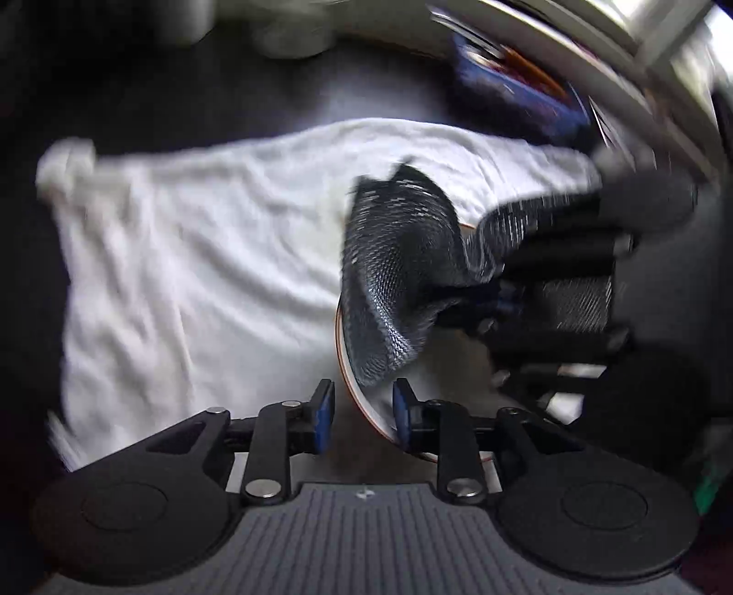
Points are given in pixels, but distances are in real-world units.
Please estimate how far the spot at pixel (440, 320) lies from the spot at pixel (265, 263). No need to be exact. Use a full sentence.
As the crow flies, the spot at pixel (440, 320) to the spot at pixel (265, 263) is 0.11 m.
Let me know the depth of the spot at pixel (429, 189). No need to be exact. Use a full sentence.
The spot at pixel (429, 189) appears at a camera distance of 0.14 m.
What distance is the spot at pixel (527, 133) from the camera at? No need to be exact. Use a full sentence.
The estimated depth of the spot at pixel (527, 133) from the camera is 0.32 m.
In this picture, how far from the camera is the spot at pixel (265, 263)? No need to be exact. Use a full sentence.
From the lens, the spot at pixel (265, 263) is about 0.20 m away.
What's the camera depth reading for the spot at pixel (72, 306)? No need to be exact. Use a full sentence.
The photo places the spot at pixel (72, 306) at a depth of 0.15 m.
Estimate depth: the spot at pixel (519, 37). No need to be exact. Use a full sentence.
From where the picture was taken, the spot at pixel (519, 37) is about 0.28 m away.
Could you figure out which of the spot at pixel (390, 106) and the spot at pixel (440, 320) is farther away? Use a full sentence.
Of the spot at pixel (390, 106) and the spot at pixel (440, 320), the more remote from the camera is the spot at pixel (390, 106).
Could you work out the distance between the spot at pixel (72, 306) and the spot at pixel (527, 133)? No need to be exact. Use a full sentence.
The spot at pixel (72, 306) and the spot at pixel (527, 133) sit about 0.44 m from each other.
